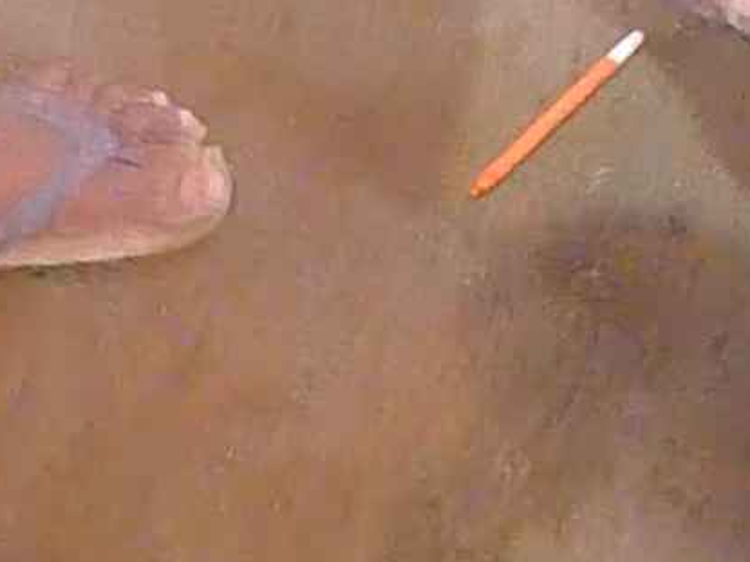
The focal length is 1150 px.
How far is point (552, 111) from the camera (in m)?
0.605
